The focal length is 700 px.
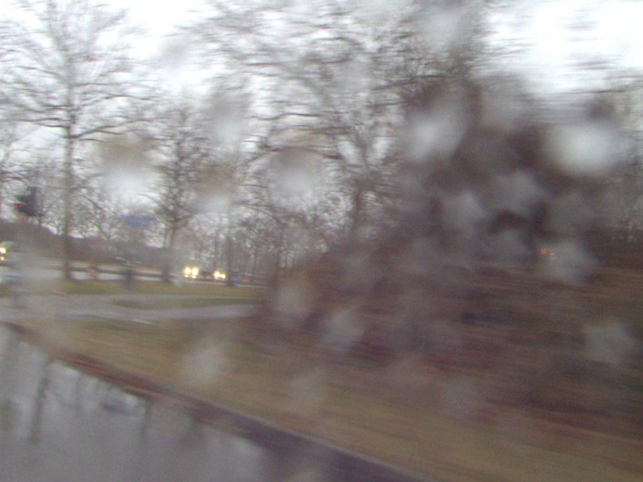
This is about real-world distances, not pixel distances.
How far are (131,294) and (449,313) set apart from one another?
58.3ft

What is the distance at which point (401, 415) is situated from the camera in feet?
25.7

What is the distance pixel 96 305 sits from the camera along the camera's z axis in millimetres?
20565

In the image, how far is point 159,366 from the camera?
31.3 ft

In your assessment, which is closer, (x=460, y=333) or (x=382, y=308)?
(x=460, y=333)

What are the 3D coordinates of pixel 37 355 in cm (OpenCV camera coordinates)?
(-448, 173, 1088)

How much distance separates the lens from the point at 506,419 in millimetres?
7841

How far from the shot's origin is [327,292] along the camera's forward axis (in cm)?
1213

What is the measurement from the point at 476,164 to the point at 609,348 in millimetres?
5624

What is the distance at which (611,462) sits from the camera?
6.72 meters

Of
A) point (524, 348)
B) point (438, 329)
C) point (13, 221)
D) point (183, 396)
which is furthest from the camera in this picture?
point (13, 221)

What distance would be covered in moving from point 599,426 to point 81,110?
30.2m

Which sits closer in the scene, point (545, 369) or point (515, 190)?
point (545, 369)

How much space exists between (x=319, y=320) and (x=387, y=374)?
2489mm

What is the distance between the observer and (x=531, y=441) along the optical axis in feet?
23.5

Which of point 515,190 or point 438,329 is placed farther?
point 515,190

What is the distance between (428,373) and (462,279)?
115 inches

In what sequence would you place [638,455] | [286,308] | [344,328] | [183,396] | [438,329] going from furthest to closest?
[286,308]
[344,328]
[438,329]
[183,396]
[638,455]

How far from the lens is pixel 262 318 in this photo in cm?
1301

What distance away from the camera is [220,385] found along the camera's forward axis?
8641 millimetres

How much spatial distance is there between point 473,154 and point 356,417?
7.48 metres

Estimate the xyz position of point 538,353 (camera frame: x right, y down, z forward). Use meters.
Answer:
(2.73, 1.37, 8.91)

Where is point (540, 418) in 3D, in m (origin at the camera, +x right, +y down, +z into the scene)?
(2.40, 1.89, 7.73)
